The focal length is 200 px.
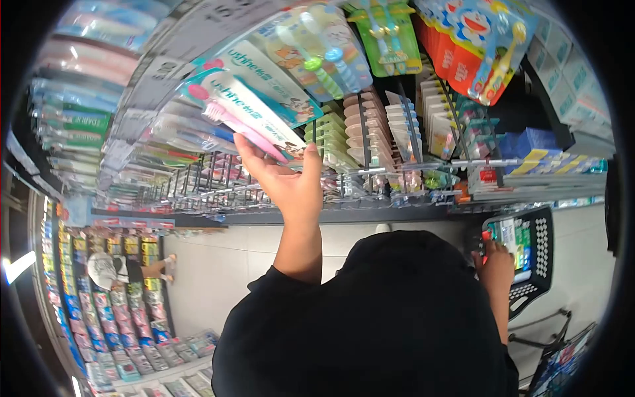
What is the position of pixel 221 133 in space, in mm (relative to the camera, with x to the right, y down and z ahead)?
(-150, -119, 298)

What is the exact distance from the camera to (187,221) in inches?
60.98

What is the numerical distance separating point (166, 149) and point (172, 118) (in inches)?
8.55

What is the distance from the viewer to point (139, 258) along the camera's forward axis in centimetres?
210.9

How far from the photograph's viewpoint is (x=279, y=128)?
21.0 centimetres

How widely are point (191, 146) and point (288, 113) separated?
25.9 cm

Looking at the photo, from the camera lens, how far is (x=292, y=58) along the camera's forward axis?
0.612 ft

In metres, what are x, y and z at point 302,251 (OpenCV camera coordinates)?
(-0.013, 0.064, 0.276)

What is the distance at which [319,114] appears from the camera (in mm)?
290

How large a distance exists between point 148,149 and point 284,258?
1.286ft

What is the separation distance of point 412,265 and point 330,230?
939mm

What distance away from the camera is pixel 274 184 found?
22.9cm

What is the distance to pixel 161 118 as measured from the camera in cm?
20.4

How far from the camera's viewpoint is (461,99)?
273mm

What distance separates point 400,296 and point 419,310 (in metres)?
0.056

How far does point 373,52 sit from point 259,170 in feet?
0.770

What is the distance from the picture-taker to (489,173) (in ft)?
1.218

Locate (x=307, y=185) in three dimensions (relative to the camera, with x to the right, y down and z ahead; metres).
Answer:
(-0.005, -0.022, 0.226)
